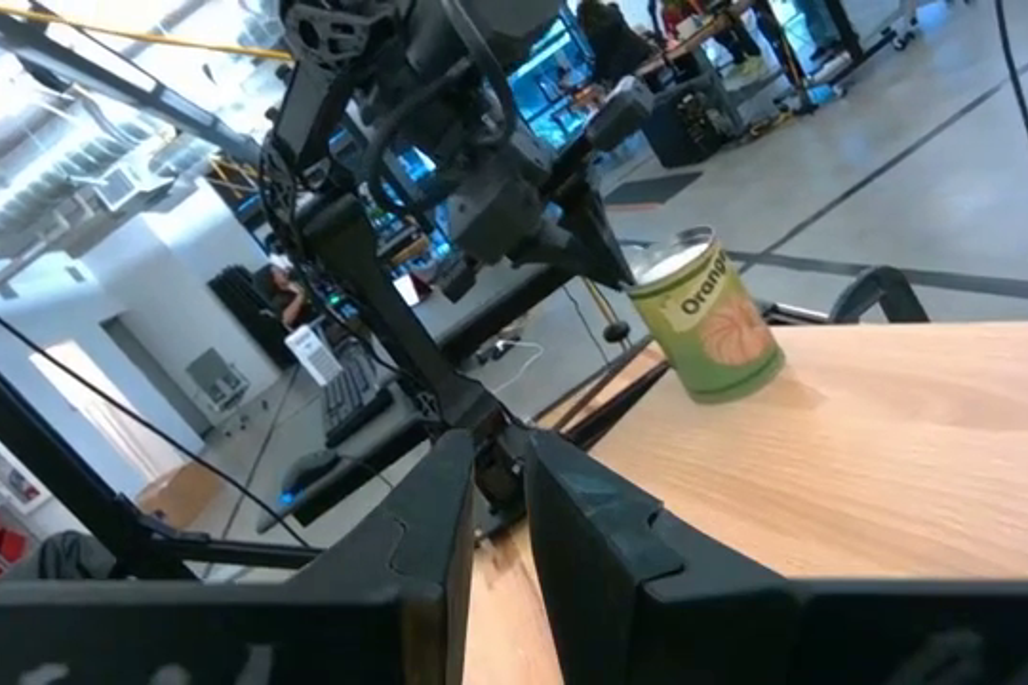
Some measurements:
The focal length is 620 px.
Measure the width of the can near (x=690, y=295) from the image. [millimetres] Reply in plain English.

The physical width of the can near (x=690, y=295) comes out to 66mm.

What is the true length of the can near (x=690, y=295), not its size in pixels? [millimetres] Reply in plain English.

At its longest, the can near (x=690, y=295) measures roughly 114mm.

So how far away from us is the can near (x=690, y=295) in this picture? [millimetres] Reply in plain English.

The depth at the can near (x=690, y=295) is 406mm.

